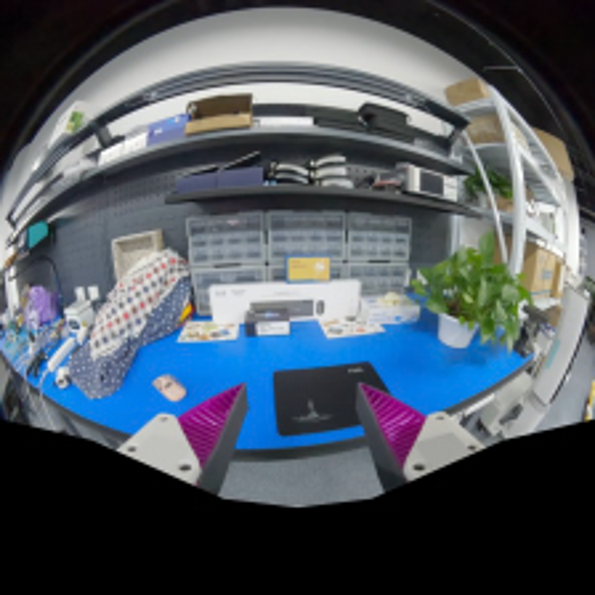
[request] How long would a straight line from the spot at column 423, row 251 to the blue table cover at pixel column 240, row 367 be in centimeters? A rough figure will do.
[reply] around 101 centimeters
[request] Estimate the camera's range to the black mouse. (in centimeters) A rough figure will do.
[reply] no black mouse in this image
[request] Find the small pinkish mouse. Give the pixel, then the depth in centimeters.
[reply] column 171, row 389, 46 centimeters
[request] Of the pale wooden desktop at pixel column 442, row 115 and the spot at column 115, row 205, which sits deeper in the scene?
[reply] pale wooden desktop not found
